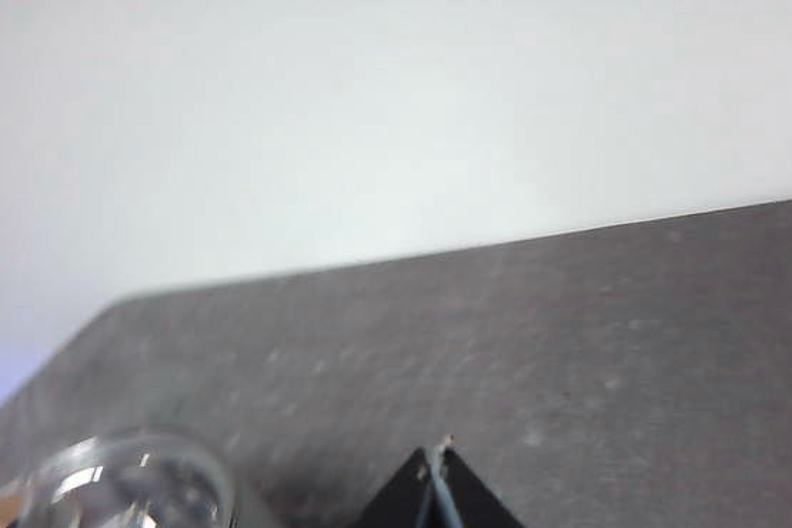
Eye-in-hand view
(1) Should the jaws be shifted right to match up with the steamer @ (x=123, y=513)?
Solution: no
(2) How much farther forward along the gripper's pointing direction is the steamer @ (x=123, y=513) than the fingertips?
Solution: ~29.7 cm
